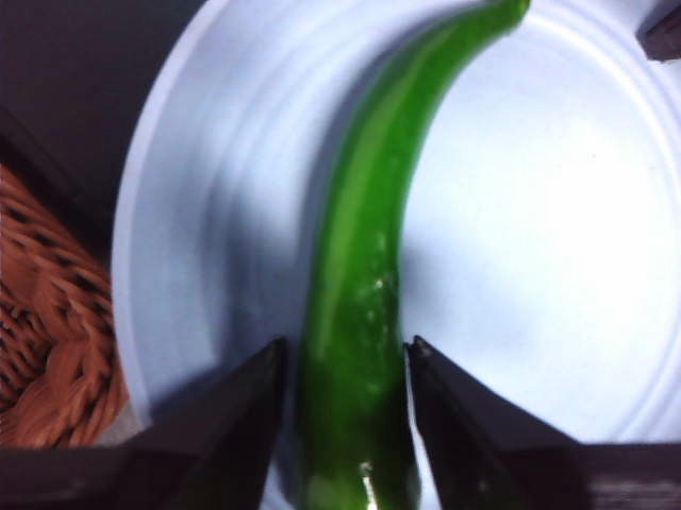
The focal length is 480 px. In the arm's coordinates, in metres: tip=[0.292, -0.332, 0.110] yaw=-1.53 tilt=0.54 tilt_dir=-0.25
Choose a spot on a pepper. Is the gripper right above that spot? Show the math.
Pepper: pixel (358, 288)
Going straight down, the gripper lands at: (348, 353)
Offset right in the image ≈ -0.001 m
Offset up in the image ≈ 0.016 m
Image right, in the arm's axes = (cos(yaw), sin(yaw)) = (cos(-1.53), sin(-1.53)) = (0.041, -0.999)
Image up, in the arm's axes = (-sin(yaw), cos(yaw)) = (0.999, 0.041)
Move = offset right × image right + offset up × image up = -0.001 × (0.041, -0.999) + 0.016 × (0.999, 0.041) = (0.016, 0.002) m
Target = tip + move = (0.292, -0.332) + (0.016, 0.002) = (0.308, -0.330) m
Length of the move = √(0.016² + 0.002²) = 0.016 m
Lined up (within 0.02 m)? 0.016 < 0.02, so yes
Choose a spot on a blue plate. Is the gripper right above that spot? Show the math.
Blue plate: pixel (213, 138)
Going straight down, the gripper lands at: (348, 353)
Offset right in the image ≈ -0.036 m
Offset up in the image ≈ 0.054 m
Image right, in the arm's axes = (cos(yaw), sin(yaw)) = (cos(-1.53), sin(-1.53)) = (0.041, -0.999)
Image up, in the arm's axes = (-sin(yaw), cos(yaw)) = (0.999, 0.041)
Move = offset right × image right + offset up × image up = -0.036 × (0.041, -0.999) + 0.054 × (0.999, 0.041) = (0.052, 0.038) m
Target = tip + move = (0.292, -0.332) + (0.052, 0.038) = (0.344, -0.294) m
Length of the move = √(0.052² + 0.038²) = 0.064 m
Lined up (within 0.02 m)? 0.064 ≥ 0.02, so no
